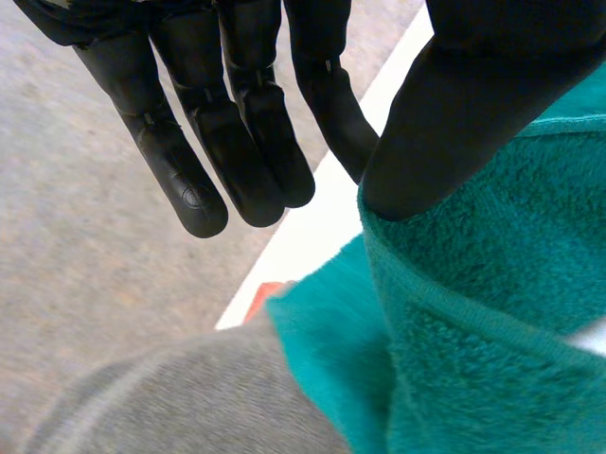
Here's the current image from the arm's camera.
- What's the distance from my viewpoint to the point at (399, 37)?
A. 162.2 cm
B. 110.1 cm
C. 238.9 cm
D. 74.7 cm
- D
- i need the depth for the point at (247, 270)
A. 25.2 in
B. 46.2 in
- A
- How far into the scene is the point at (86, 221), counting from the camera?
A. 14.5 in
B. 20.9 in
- B
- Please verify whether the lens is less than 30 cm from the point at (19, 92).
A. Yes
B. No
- B
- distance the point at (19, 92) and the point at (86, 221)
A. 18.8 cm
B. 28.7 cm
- A
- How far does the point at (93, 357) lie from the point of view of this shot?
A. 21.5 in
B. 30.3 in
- A
